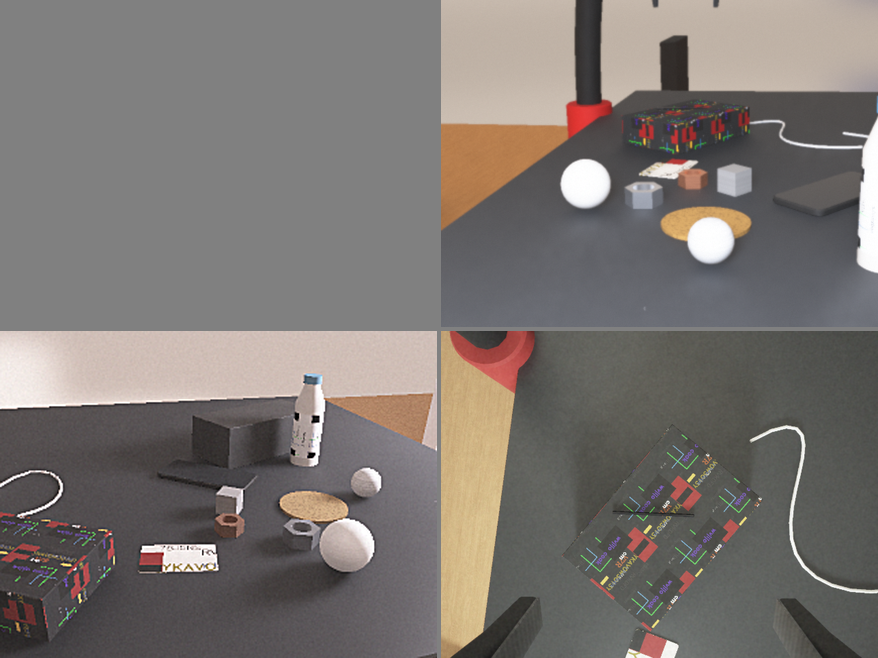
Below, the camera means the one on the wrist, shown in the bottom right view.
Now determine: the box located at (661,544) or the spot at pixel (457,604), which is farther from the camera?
the spot at pixel (457,604)

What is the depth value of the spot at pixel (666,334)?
30.2cm

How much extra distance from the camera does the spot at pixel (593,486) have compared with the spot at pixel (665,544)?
4.7cm

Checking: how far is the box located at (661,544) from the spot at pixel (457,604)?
152.2cm

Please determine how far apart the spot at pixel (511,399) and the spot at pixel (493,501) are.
51.6cm

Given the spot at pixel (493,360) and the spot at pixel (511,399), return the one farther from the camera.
the spot at pixel (511,399)

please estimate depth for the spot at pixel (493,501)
126.7cm

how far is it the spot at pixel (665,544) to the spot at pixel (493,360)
28.2cm

